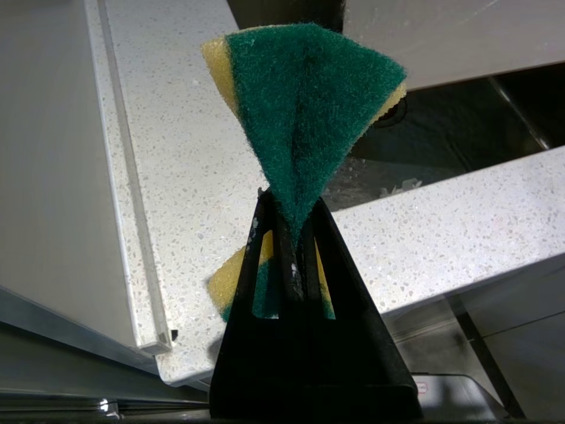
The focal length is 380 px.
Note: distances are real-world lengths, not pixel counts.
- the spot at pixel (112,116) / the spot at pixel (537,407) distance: 1.05 meters
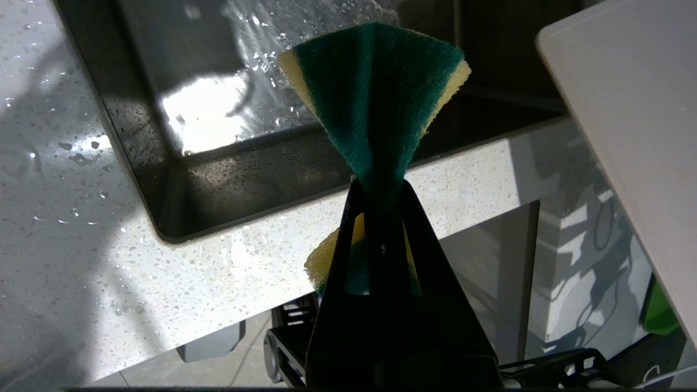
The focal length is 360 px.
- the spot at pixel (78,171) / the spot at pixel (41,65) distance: 0.07 meters
